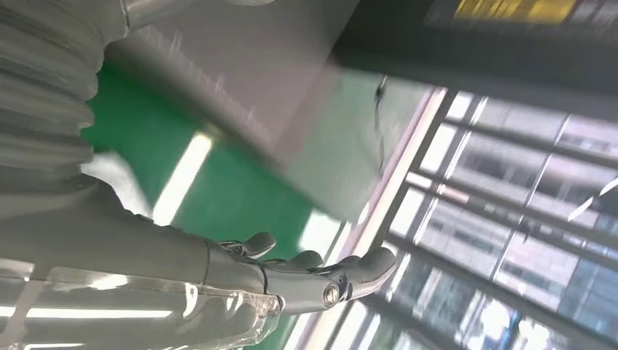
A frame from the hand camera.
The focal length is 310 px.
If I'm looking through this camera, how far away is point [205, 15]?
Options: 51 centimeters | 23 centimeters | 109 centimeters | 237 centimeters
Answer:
23 centimeters
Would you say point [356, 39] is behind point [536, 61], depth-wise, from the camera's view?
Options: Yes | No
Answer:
Yes
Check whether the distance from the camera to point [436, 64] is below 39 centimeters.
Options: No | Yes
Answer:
Yes
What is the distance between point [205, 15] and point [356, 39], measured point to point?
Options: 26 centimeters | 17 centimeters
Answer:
17 centimeters
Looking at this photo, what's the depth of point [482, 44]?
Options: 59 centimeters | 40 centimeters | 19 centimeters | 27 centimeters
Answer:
27 centimeters
